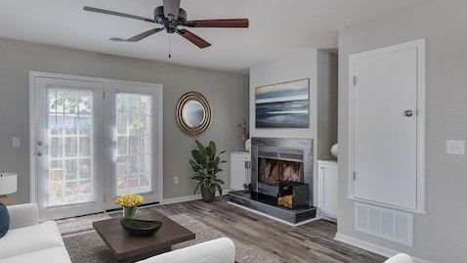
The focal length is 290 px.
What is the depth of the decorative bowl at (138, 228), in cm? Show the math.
Opposite edges: (120, 224), (162, 225)
Physical span ≈ 38.0 cm
Span in pixels = sqrt((162 - 120)^2 + (225 - 224)^2) = 42 px
Distance from the camera = focal length * physical span / span in pixels = 290 * 38.0 / 42 = 262.4 cm
